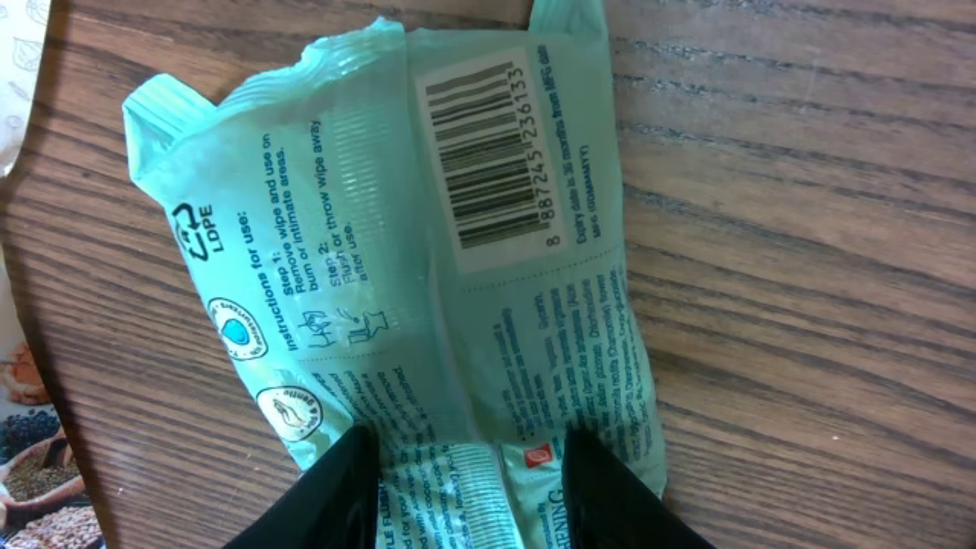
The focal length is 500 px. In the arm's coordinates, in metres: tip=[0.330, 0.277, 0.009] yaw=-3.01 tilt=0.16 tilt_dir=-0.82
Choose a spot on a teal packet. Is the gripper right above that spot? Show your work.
Teal packet: pixel (388, 192)
Where the gripper would land: (482, 453)
Error right in the image ≈ -0.016 m
Error up in the image ≈ 0.050 m
Image right, in the arm's axes = (cos(yaw), sin(yaw)) = (cos(-3.01), sin(-3.01)) = (-0.991, -0.131)
Image up, in the arm's axes = (-sin(yaw), cos(yaw)) = (0.131, -0.991)
Move = error right · image right + error up · image up = -0.016 · (-0.991, -0.131) + 0.050 · (0.131, -0.991) = (0.022, -0.047) m
Goal = tip + move = (0.330, 0.277) + (0.022, -0.047) = (0.352, 0.230) m
Length of the move = √(0.022² + (-0.047)²) = 0.052 m
Lined up (within 0.02 m)? 0.052 ≥ 0.02, so no
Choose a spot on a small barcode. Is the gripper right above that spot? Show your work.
Small barcode: pixel (479, 104)
Where the gripper would land: (482, 453)
Error right in the image ≈ -0.002 m
Error up in the image ≈ 0.064 m
Image right, in the arm's axes = (cos(yaw), sin(yaw)) = (cos(-3.01), sin(-3.01)) = (-0.991, -0.131)
Image up, in the arm's axes = (-sin(yaw), cos(yaw)) = (0.131, -0.991)
Move = error right · image right + error up · image up = -0.002 · (-0.991, -0.131) + 0.064 · (0.131, -0.991) = (0.010, -0.063) m
Goal = tip + move = (0.330, 0.277) + (0.010, -0.063) = (0.340, 0.214) m
Length of the move = √(0.010² + (-0.063)²) = 0.064 m
Lined up (within 0.02 m)? 0.064 ≥ 0.02, so no
